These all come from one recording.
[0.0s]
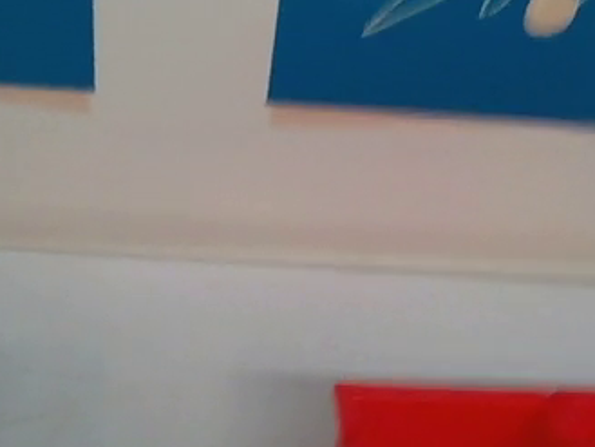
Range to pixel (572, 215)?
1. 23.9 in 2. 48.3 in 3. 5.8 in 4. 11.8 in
1
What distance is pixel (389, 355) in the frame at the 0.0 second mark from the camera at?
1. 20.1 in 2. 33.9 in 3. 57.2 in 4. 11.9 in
1
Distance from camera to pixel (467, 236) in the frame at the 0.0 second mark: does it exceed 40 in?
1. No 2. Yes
1
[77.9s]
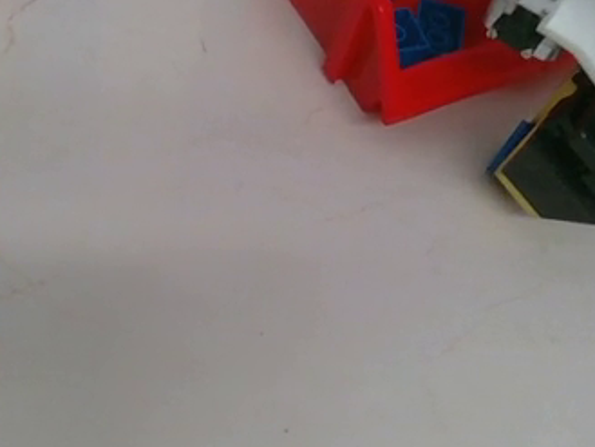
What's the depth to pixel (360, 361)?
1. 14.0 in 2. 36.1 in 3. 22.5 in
1
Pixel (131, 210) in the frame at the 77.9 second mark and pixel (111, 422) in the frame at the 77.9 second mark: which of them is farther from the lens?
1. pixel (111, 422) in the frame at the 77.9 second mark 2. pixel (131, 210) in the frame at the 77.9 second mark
2
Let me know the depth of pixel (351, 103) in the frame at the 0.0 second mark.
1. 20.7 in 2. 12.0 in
1
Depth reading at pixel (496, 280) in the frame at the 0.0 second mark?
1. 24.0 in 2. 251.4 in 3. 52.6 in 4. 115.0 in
1
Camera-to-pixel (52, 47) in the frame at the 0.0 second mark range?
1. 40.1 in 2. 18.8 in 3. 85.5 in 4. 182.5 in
2
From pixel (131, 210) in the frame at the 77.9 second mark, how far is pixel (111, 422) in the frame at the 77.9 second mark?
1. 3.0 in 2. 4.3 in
2
